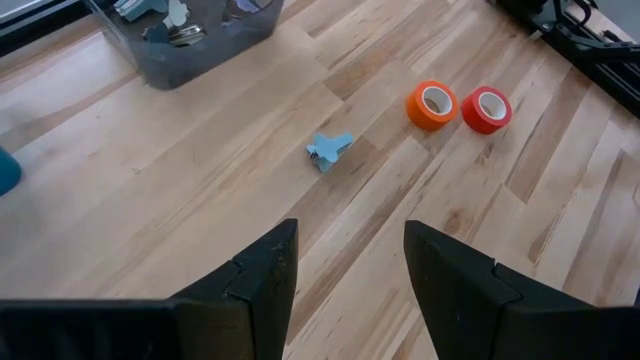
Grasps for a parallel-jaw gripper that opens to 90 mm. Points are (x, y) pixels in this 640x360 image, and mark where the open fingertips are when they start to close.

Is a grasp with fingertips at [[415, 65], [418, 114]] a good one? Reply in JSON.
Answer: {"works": false, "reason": "finger_hits_object"}

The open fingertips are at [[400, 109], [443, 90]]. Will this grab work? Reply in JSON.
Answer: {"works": true}

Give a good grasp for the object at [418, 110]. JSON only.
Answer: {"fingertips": [[406, 87], [450, 130]]}

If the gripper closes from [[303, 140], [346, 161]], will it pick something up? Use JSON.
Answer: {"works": true}

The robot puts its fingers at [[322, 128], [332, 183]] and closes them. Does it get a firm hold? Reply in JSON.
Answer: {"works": true}

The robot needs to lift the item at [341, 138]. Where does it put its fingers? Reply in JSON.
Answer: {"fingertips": [[308, 132], [346, 162]]}

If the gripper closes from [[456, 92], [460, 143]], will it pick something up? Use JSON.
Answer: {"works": false, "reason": "slips"}

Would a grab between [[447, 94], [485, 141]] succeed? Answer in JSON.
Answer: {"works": false, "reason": "slips"}

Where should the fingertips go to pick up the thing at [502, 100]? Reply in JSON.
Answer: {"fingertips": [[463, 91], [502, 136]]}

